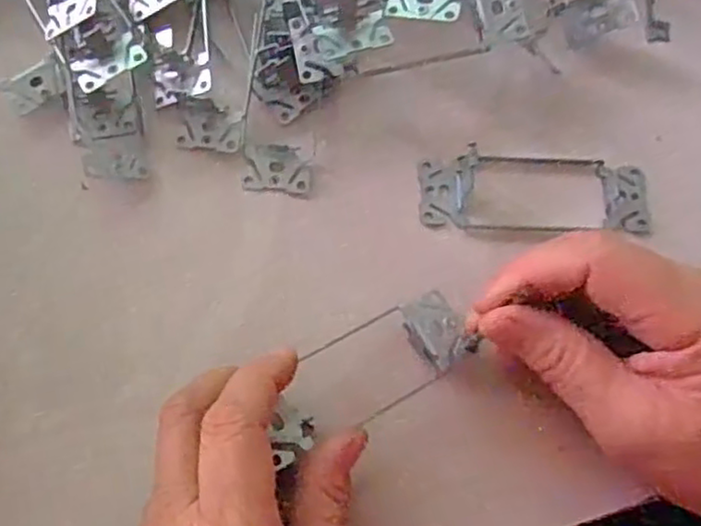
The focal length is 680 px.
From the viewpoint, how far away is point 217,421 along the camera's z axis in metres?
0.24

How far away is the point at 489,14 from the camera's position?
0.33 meters

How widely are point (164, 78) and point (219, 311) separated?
0.393ft

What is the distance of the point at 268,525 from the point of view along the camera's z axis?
22.7 centimetres

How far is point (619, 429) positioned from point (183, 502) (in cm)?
16.1

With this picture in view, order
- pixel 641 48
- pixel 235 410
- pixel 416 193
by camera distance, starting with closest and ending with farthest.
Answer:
pixel 235 410
pixel 416 193
pixel 641 48

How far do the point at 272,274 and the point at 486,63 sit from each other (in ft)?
0.51

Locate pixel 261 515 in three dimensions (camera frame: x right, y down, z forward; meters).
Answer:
(-0.031, 0.085, 0.227)

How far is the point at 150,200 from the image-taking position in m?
0.31

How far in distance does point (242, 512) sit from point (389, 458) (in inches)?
3.77

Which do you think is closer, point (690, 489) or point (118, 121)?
point (690, 489)

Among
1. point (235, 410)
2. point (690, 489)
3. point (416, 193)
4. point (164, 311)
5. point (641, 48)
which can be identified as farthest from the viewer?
point (641, 48)

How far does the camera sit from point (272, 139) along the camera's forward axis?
327 mm

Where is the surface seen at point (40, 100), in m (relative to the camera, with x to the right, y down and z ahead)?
(-0.150, -0.079, 0.306)

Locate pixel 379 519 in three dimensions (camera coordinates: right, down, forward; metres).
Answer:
(0.010, 0.108, 0.294)

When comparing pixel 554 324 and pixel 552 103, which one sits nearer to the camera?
pixel 554 324

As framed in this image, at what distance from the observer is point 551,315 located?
0.28 metres

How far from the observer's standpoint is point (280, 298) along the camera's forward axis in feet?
1.02

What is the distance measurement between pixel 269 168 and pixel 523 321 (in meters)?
0.13

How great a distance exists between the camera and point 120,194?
0.31m

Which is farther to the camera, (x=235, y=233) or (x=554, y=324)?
(x=235, y=233)

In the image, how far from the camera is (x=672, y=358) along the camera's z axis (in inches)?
10.23

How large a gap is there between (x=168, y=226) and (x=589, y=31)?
0.23 meters
